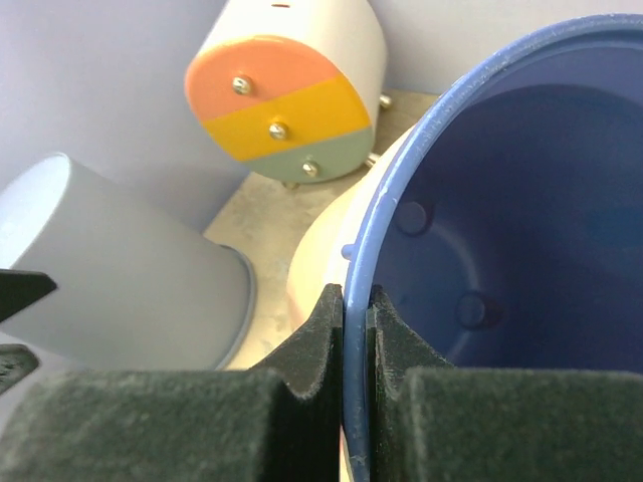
Question: Where along the depth axis is the surface at (x=72, y=179), counting from the camera?
1: 89 centimeters
2: 168 centimeters
3: 319 centimeters
4: 47 centimeters
Answer: 4: 47 centimeters

Question: Q: distance between the surface at (x=45, y=344) and the surface at (x=570, y=143)?
1: 53 centimeters
2: 94 centimeters
Answer: 1: 53 centimeters

Question: Let me know how far beyond the surface at (x=550, y=50) the surface at (x=390, y=24) sits along the viewing direction.
1: 105 centimeters
2: 70 centimeters
3: 46 centimeters
Answer: 3: 46 centimeters

